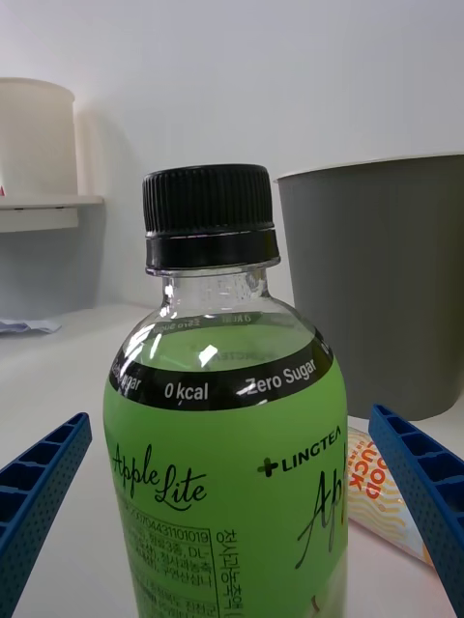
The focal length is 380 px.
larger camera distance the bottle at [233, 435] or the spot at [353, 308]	The spot at [353, 308]
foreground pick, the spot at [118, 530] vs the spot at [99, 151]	The spot at [118, 530]
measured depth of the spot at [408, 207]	0.287 m
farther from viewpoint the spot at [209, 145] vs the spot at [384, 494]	The spot at [209, 145]
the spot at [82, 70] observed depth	0.815 m
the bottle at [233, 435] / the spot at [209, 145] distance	0.638 m
